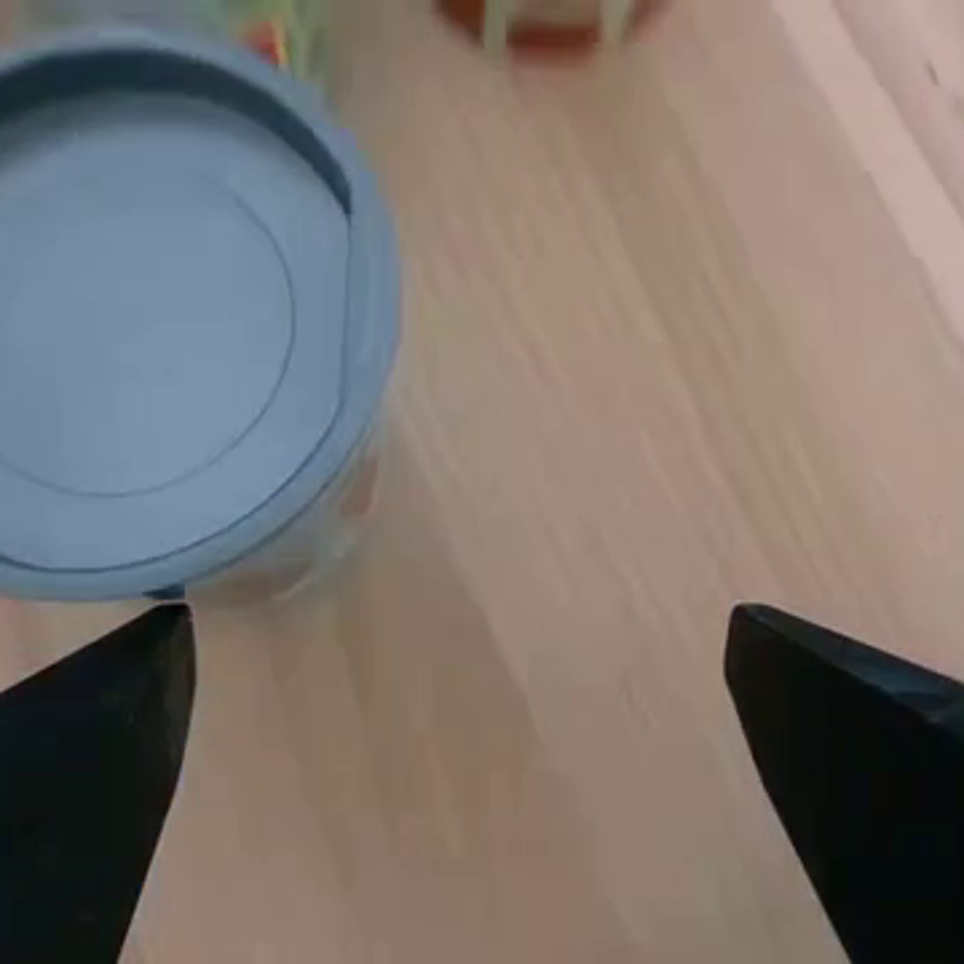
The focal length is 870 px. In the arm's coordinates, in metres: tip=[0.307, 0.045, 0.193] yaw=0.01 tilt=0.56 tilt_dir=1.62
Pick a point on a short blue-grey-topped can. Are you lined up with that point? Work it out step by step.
Short blue-grey-topped can: pixel (97, 282)
Spot straight below the gripper: (456, 648)
Offset right in the picture ~ -0.044 m
Offset up in the picture ~ 0.038 m
Picture right, in the arm's axes = (cos(yaw), sin(yaw)) = (cos(0.01), sin(0.01)) = (1.000, 0.010)
Picture up, in the arm's axes = (-sin(yaw), cos(yaw)) = (-0.010, 1.000)
Move = offset right * picture right + offset up * picture up = -0.044 * (1.000, 0.010) + 0.038 * (-0.010, 1.000) = (-0.044, 0.038) m
New position = tip + move = (0.307, 0.045) + (-0.044, 0.038) = (0.263, 0.083) m
Distance to move = sqrt((-0.044)**2 + 0.038**2) = 0.058 m
Lined up (within 0.02 m)? 0.058 >= 0.02, so no
